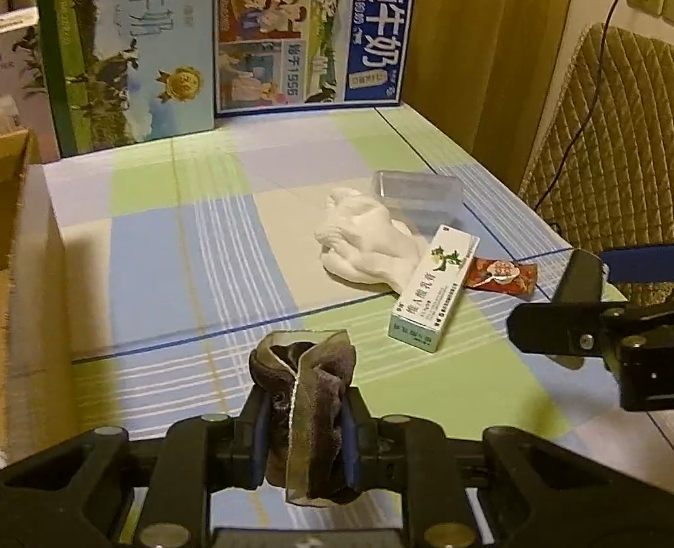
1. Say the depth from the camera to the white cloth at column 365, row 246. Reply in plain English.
Somewhere near 38.9cm.
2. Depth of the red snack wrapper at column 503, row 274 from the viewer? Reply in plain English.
About 41.7cm from the camera.
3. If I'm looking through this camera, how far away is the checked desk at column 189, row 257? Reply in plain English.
41.2cm.
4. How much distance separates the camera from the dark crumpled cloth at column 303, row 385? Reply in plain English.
Estimated at 13.1cm.
